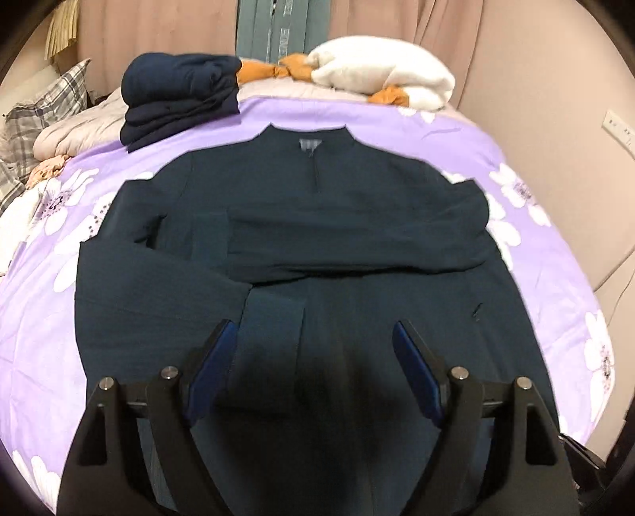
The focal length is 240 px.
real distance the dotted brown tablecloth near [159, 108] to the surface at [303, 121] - no dotted brown tablecloth in this image
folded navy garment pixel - [179, 99]
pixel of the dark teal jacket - [318, 222]
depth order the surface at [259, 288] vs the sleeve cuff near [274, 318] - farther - the surface at [259, 288]
